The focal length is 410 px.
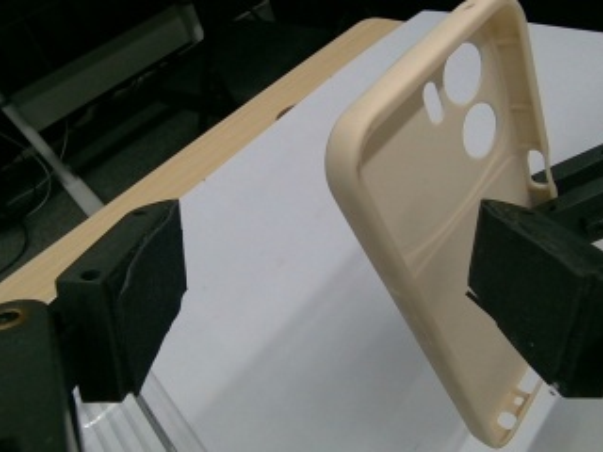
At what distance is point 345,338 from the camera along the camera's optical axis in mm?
278

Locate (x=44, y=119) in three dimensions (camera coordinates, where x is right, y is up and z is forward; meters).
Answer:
(-0.909, 0.377, 1.440)

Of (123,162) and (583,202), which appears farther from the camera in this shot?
(123,162)

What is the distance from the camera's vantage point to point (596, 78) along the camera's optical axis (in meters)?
0.393

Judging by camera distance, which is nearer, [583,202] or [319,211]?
[583,202]

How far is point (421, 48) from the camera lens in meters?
0.107

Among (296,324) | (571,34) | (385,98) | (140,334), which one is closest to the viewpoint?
(140,334)

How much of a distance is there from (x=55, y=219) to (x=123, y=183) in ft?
0.882

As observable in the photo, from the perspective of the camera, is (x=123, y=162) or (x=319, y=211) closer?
(x=319, y=211)

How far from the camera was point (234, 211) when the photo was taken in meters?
0.382

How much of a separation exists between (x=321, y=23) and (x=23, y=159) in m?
1.327

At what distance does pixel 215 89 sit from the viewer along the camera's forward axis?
0.926 m

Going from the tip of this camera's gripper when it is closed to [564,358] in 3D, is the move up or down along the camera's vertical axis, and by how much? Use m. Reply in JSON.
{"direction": "down", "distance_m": 0.022}

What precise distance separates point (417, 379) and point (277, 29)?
3.614 ft

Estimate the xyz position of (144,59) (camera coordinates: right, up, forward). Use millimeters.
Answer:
(-615, 653, 1595)

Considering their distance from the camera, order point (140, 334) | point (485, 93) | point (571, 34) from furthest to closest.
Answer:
point (571, 34) > point (485, 93) > point (140, 334)

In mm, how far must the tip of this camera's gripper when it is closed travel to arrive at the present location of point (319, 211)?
247

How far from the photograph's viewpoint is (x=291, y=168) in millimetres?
405

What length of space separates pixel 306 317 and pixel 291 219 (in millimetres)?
98

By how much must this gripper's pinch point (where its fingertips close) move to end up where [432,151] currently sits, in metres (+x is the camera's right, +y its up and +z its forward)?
(0.030, 0.025, 0.013)

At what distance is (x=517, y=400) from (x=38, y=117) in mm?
1666

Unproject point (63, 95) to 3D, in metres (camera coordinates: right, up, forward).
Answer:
(-0.844, 0.465, 1.443)

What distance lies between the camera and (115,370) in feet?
0.234

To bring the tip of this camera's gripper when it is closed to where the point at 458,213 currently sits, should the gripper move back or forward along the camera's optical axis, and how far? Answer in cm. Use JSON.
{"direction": "forward", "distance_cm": 2.5}

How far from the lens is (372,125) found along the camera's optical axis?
0.098 meters

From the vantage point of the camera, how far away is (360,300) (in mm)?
294

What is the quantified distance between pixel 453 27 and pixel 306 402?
0.223 metres
